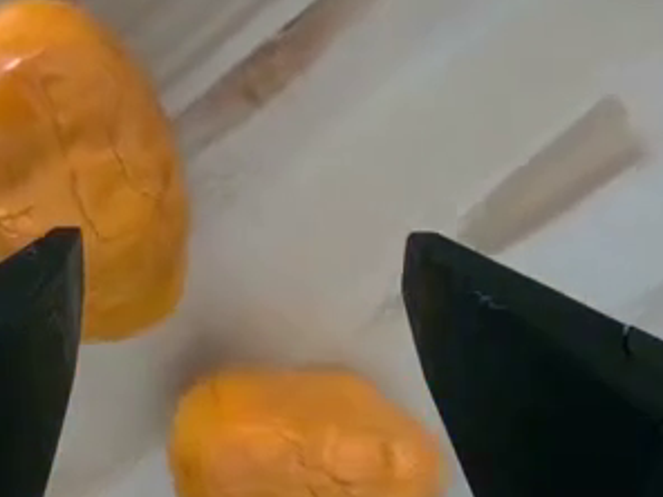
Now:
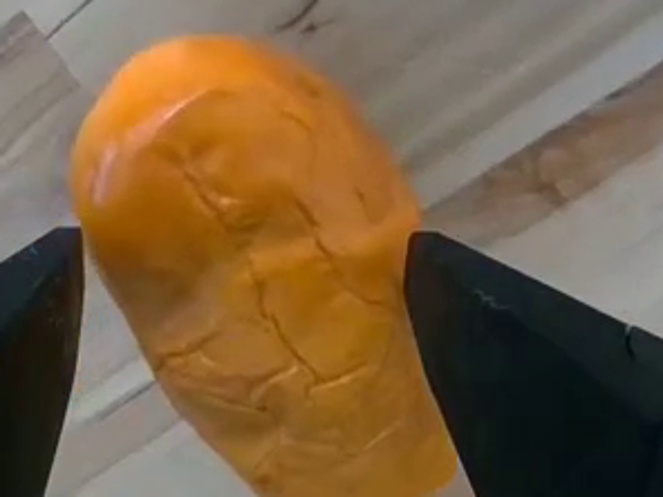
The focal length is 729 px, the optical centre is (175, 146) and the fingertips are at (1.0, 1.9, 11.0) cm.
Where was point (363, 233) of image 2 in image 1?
[144, 145]
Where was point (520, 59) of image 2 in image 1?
[225, 6]
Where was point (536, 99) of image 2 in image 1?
[238, 33]
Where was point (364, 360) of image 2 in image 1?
[131, 230]
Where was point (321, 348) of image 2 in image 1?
[112, 214]
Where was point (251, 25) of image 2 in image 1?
out of view
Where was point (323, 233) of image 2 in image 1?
[118, 145]
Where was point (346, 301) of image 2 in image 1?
[126, 191]
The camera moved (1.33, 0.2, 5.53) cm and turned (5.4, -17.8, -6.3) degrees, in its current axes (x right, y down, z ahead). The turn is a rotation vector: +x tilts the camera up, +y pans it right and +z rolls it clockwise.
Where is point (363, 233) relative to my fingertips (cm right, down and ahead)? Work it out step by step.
Same point in image 1: (144, 145)
Lens distortion: small
Corrected for the turn = (144, 145) rotated by (-5.4, 17.8, 6.3) degrees = (372, 225)
Disparity in x = 372 - 363 = 9 px, too small to triangulate
Depth: about 11.7 cm
Right of the camera = (x - centre x) * depth / focal length = (363 - 175) * 11.7 / 729 = 3.0 cm
Down from the camera = (y - centre y) * depth / focal length = (233 - 146) * 11.7 / 729 = 1.4 cm
From the fingertips = (right, down, depth) - fingertips = (3.0, 1.4, 11.7) - (1.0, 1.9, 11.0) = (2.0, -0.5, 0.7) cm
Is that point where the fingertips would close? maybe
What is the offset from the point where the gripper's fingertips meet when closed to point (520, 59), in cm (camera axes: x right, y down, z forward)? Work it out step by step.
Same point in image 1: (225, 6)
Lens distortion: small
Corrected for the turn = (225, 6) rotated by (-5.4, 17.8, 6.3) degrees = (475, 88)
Disparity in x = 475 - 520 = -45 px
Pixels from centre = 475 - 175 = 300 px
Depth = (focal length * move right - pixels from centre * move ahead) / disparity = (729 * 1.33 - 300 * 5.53) / (-45) = (969.57 - 1659) / (-45) = -689.43 / (-45) = 15.3 cm
Right of the camera = (x - centre x) * depth / focal length = (520 - 175) * 15.3 / 729 = 7.2 cm
Down from the camera = (y - centre y) * depth / focal length = (59 - 146) * 15.3 / 729 = -1.8 cm
From the fingertips = (right, down, depth) - fingertips = (7.2, -1.8, 15.3) - (1.0, 1.9, 11.0) = (6.2, -3.7, 4.3) cm
Is that point where the fingertips would close? no
